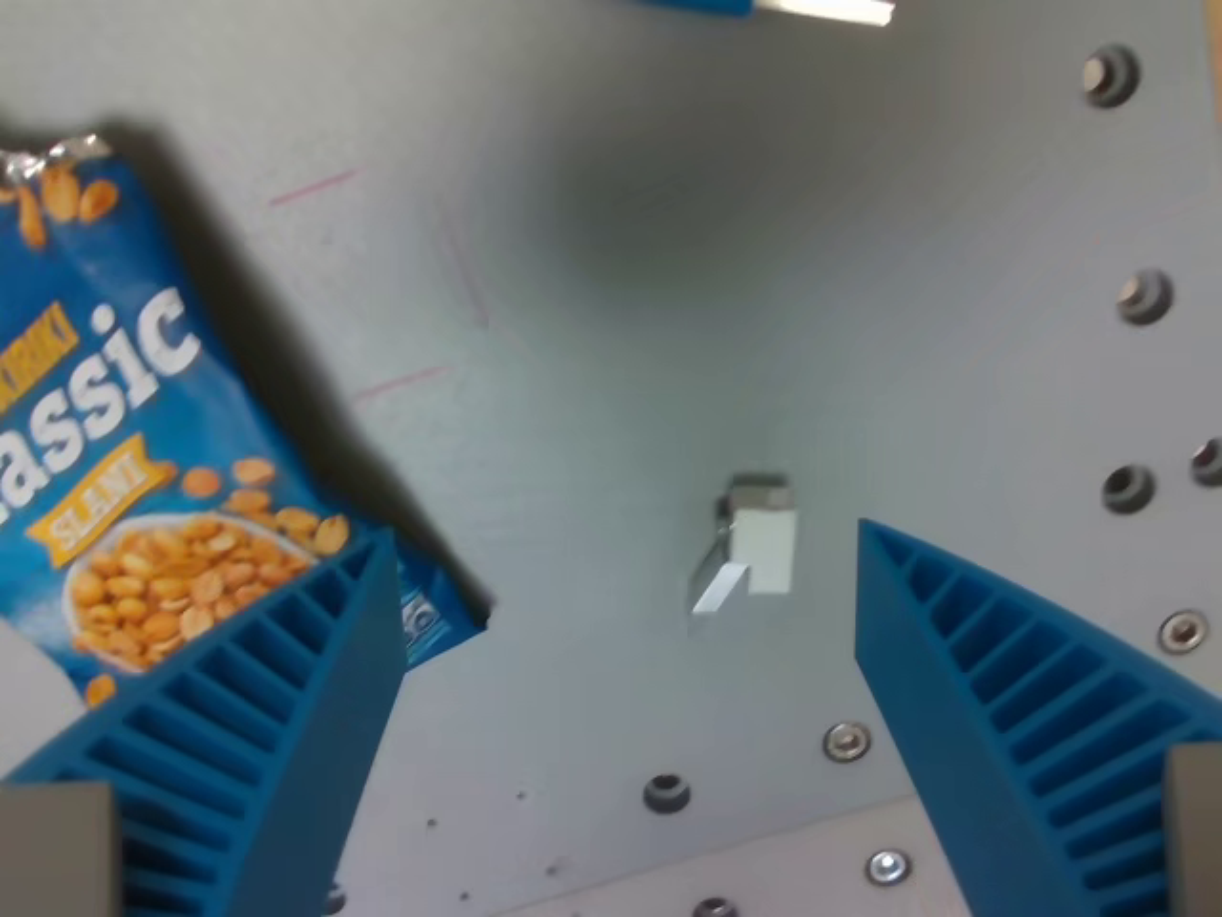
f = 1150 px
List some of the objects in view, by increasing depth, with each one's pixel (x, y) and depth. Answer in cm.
- blue peanut bag: [147, 501]; 35.6 cm
- small white plastic block: [762, 518]; 38.4 cm

